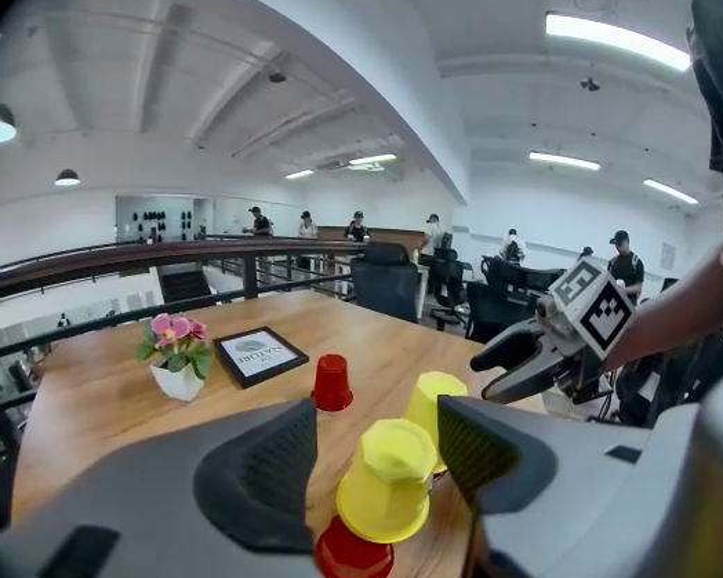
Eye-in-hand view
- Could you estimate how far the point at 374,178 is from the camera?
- 5.10 m
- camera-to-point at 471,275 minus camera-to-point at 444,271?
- 1.72 m
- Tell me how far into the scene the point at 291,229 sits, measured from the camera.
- 5.87 m
